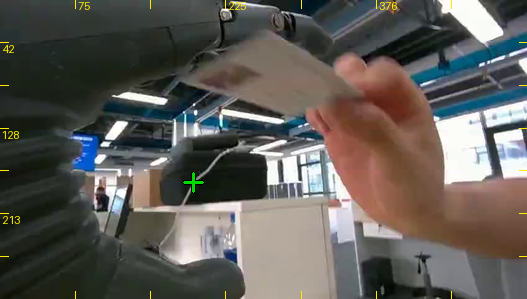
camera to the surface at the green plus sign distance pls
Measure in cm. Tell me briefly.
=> About 57.3 cm from the camera.
